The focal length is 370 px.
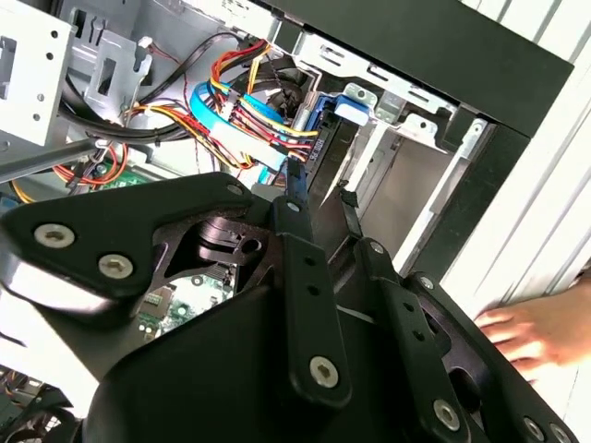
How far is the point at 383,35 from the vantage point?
160mm

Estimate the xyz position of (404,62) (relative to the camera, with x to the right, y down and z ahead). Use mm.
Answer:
(50, -71, 163)

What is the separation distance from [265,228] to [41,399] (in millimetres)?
367

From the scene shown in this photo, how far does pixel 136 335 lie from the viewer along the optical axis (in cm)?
7.1

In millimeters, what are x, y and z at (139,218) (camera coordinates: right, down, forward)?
(-34, 0, 81)

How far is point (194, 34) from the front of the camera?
1.023 ft

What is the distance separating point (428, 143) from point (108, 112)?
234mm

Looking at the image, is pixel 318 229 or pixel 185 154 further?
pixel 185 154

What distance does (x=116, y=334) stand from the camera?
69 mm

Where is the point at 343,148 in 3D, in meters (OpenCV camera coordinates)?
(0.026, -0.038, 0.195)

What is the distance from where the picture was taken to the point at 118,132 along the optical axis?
0.264 m

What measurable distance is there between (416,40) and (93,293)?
16.1 cm

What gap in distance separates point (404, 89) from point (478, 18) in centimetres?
4.1

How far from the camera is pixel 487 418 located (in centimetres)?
8.5

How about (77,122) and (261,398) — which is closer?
(261,398)

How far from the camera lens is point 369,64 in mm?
167

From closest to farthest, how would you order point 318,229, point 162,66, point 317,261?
1. point 317,261
2. point 318,229
3. point 162,66

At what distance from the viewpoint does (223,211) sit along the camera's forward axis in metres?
0.101

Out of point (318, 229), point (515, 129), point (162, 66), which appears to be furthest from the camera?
point (162, 66)

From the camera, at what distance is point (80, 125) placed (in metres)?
0.237

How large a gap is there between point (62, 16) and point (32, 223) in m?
0.207

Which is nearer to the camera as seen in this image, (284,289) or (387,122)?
(284,289)

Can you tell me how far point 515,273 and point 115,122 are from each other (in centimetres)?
42.4
